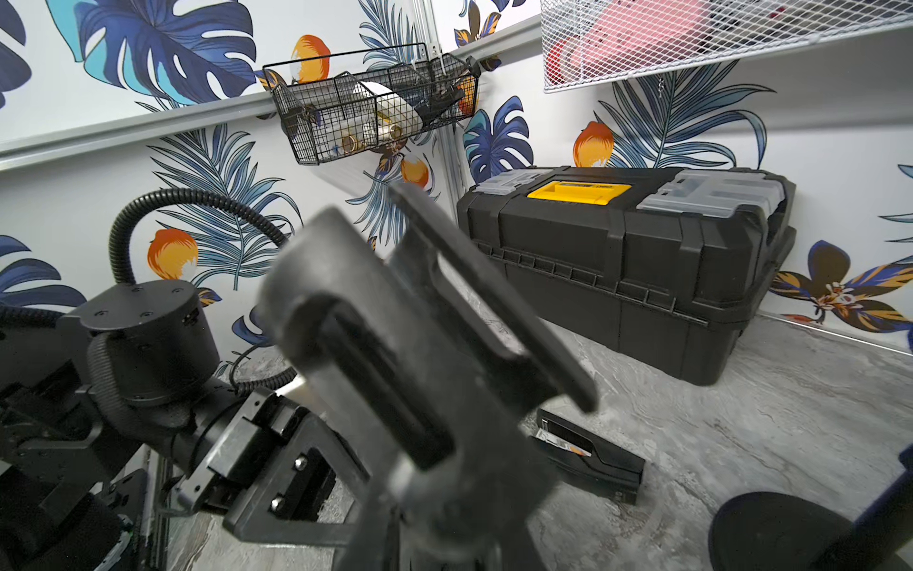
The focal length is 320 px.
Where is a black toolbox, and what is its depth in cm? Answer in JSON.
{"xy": [651, 280], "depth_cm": 34.8}
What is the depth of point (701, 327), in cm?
32.6
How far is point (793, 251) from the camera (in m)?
0.412
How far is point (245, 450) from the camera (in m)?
0.185
